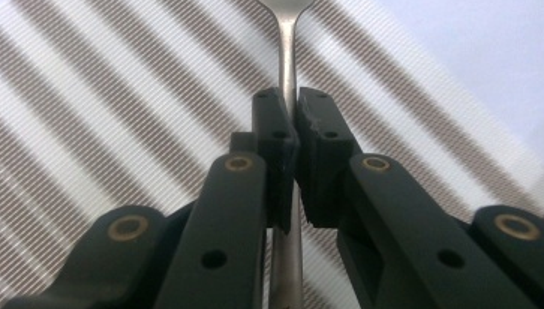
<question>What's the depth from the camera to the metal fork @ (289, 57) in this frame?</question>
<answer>~10.8 cm</answer>
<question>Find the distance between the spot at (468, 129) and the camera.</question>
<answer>~14.1 cm</answer>
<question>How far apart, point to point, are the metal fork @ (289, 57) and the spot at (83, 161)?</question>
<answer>~9.0 cm</answer>
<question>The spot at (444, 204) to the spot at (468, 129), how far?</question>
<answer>~3.4 cm</answer>
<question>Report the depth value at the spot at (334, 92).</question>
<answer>~13.8 cm</answer>
